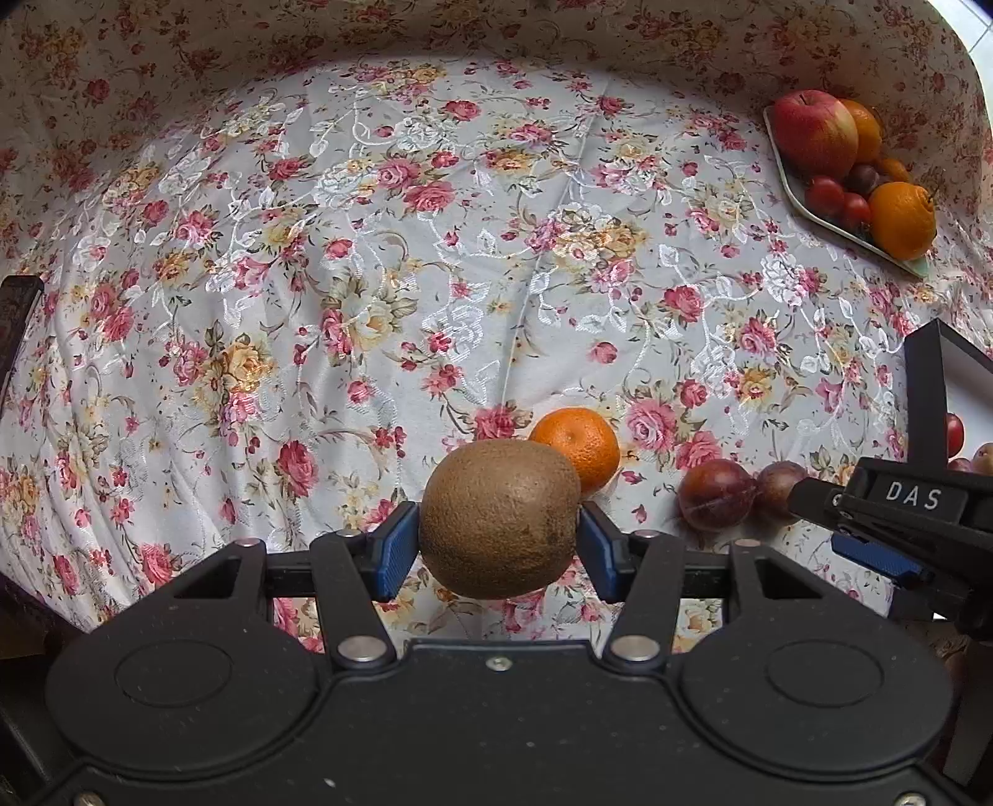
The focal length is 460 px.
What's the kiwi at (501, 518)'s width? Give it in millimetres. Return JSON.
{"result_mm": 44}
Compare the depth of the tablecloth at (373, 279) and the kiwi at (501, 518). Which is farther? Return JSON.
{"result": "tablecloth"}
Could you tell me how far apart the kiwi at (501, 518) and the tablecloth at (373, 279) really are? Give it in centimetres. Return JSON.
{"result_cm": 17}
